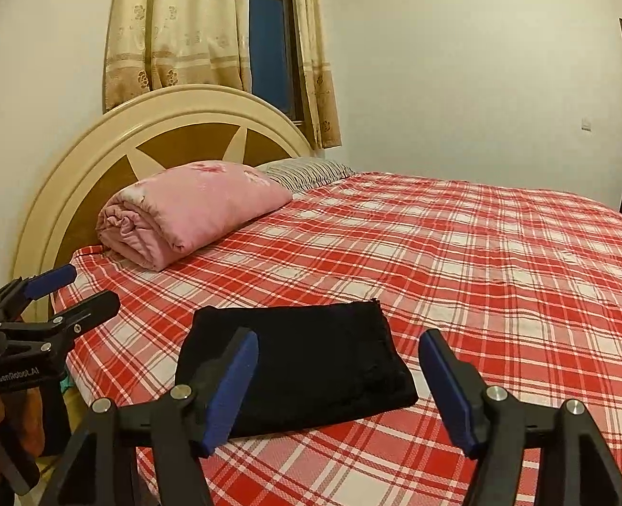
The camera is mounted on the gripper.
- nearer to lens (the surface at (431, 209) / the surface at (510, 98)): the surface at (431, 209)
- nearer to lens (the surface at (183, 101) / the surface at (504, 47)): the surface at (183, 101)
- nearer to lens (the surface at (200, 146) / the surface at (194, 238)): the surface at (194, 238)
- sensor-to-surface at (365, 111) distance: 223 centimetres
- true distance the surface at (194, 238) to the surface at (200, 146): 72 centimetres
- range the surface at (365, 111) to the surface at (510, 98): 121 centimetres
